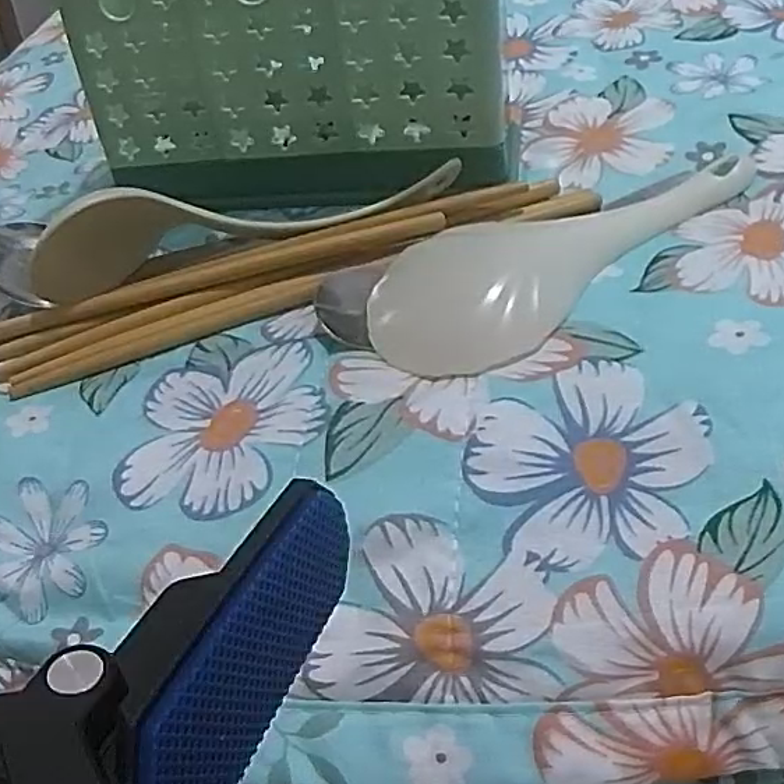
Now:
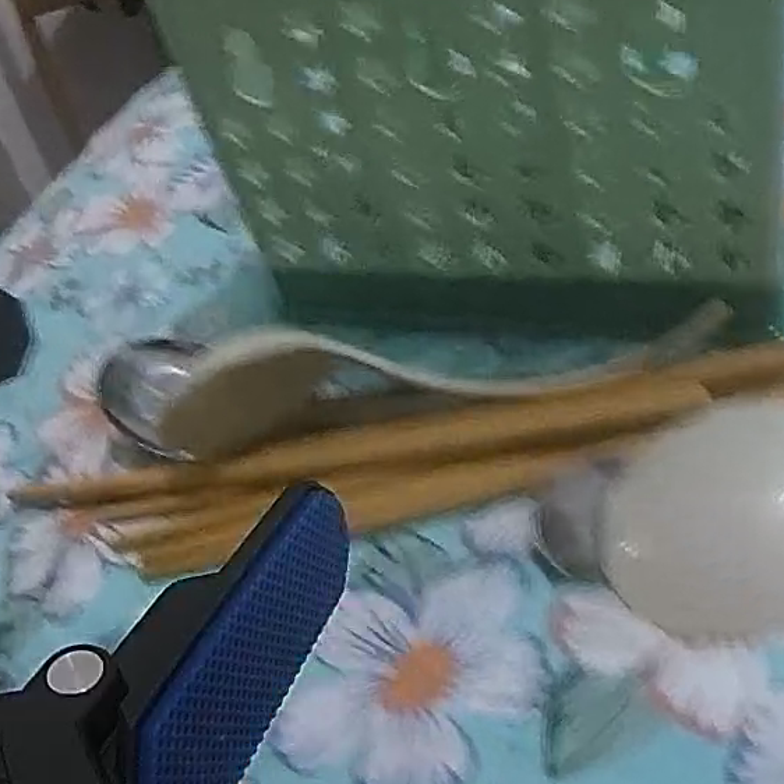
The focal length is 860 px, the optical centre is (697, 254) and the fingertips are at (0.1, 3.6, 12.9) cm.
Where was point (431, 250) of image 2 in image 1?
[239, 136]
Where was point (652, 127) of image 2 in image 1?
[401, 20]
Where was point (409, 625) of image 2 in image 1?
[221, 390]
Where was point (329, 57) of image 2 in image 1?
out of view
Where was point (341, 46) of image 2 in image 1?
out of view
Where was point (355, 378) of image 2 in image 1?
[181, 237]
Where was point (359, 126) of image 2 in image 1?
[190, 34]
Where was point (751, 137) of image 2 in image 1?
[474, 27]
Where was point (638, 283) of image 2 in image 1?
[394, 152]
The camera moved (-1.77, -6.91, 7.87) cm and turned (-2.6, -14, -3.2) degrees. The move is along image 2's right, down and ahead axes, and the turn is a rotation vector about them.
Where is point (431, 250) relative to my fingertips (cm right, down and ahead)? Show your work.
Match in image 1: (239, 136)
Lens distortion: too large to triangulate
Depth by eye ≈ 26.2 cm
Right of the camera ≈ -8.4 cm
Down from the camera ≈ -0.1 cm
From the fingertips = (right, down, depth) - fingertips = (-8.4, -0.1, 26.2) - (0.1, 3.6, 12.9) = (-8.5, -3.7, 13.3) cm
Between the fingers? no
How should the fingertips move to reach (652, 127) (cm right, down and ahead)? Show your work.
Match in image 1: (401, 20)
Lens distortion: too large to triangulate
Depth by eye ≈ 22.4 cm
Right of the camera = (x - centre x) × depth / focal length = (652 - 697) × 22.4 / 860 = -1.2 cm
Down from the camera = (y - centre y) × depth / focal length = (127 - 254) × 22.4 / 860 = -3.3 cm
From the fingertips = (right, down, depth) - fingertips = (-1.2, -3.3, 22.4) - (0.1, 3.6, 12.9) = (-1.3, -6.9, 9.5) cm
Between the fingers? no
